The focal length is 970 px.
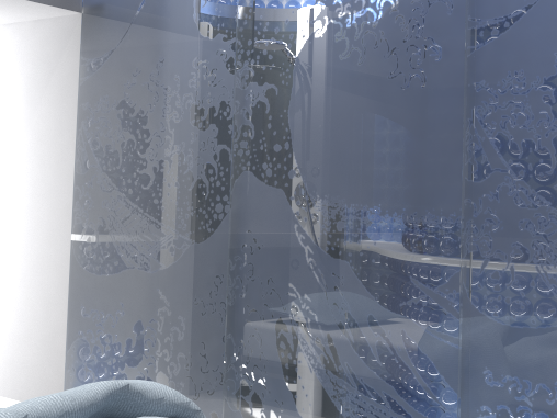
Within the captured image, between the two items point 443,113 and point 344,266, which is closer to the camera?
point 443,113

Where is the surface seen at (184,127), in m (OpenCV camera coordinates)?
(-0.42, -0.36, 4.29)

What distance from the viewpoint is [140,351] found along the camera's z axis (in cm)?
443

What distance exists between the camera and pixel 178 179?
431cm

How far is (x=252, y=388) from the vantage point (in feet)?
13.2

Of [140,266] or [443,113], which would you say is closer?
[443,113]

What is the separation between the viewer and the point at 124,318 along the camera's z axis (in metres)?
4.50

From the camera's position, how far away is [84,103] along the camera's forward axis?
4.69 metres

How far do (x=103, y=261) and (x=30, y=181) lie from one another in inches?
27.9

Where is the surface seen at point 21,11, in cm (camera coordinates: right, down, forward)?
(-129, -99, 475)

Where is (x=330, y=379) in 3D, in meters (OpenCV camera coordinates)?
(0.19, 0.64, 3.79)

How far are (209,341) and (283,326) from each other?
1.37 ft

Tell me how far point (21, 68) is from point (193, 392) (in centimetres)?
198

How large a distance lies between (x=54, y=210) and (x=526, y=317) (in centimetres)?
251

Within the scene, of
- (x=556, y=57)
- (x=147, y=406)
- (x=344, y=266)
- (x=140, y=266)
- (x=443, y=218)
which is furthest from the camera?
(x=140, y=266)

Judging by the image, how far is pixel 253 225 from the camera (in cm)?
402

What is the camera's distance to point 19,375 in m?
4.98

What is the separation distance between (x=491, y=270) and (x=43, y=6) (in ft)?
8.25

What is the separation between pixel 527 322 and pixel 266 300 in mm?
1098

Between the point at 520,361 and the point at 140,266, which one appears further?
the point at 140,266

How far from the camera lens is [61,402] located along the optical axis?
8.15 feet

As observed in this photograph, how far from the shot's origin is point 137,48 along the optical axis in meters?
4.48

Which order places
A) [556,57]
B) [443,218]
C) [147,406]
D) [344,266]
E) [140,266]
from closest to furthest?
1. [147,406]
2. [556,57]
3. [443,218]
4. [344,266]
5. [140,266]
